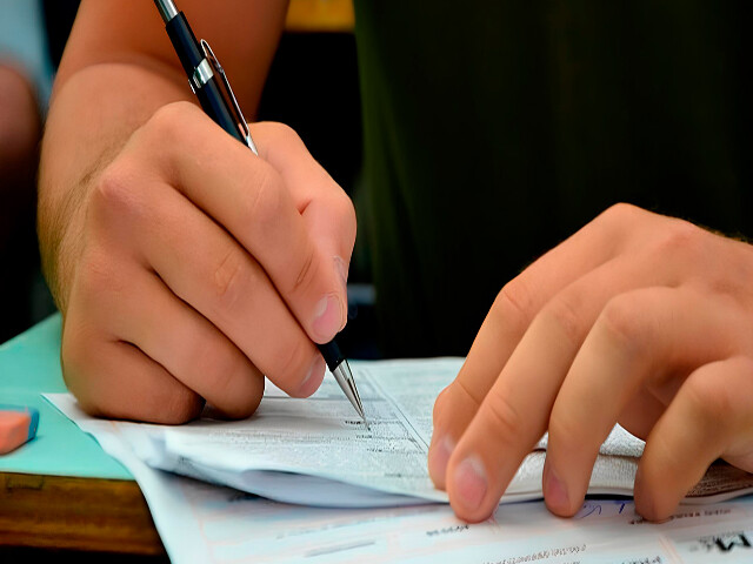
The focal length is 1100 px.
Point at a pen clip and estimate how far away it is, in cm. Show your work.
Location: (230, 95)
Edges: (202, 39), (257, 154)
Size in the image = √((257 − 202)² + (154 − 39)²) = 127 px
True size ≈ 3.5 cm
Distance from the camera = focal length × true size ÷ size in the image = 1100 × 3.5 ÷ 127 = 30.3 cm
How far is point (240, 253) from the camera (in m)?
0.272
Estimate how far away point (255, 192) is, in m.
0.266
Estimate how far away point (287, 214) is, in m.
0.269
